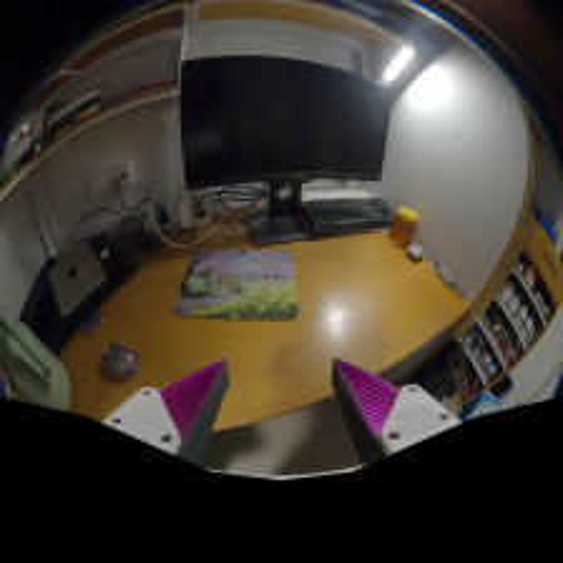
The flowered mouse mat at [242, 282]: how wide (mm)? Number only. 263
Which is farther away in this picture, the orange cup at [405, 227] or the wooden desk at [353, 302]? orange cup
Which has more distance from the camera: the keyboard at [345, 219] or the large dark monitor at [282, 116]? keyboard
